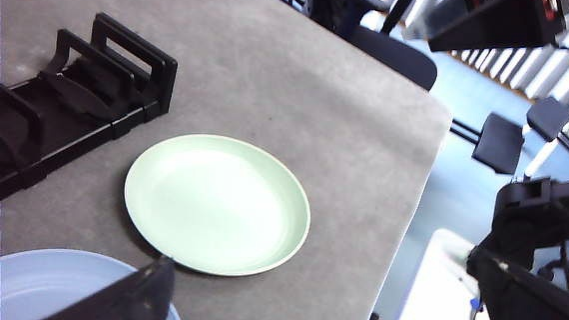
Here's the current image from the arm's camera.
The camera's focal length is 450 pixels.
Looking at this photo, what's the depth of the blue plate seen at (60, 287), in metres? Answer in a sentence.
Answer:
The depth of the blue plate seen at (60, 287) is 0.381 metres.
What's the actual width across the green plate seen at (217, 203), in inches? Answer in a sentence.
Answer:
For the green plate seen at (217, 203), the width is 7.9 inches.
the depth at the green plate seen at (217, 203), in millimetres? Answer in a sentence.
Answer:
The green plate seen at (217, 203) lies at roughly 516 millimetres from the camera.
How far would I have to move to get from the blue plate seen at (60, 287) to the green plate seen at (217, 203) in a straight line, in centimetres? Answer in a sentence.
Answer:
The Euclidean distance from the blue plate seen at (60, 287) to the green plate seen at (217, 203) measures 17.8 centimetres.
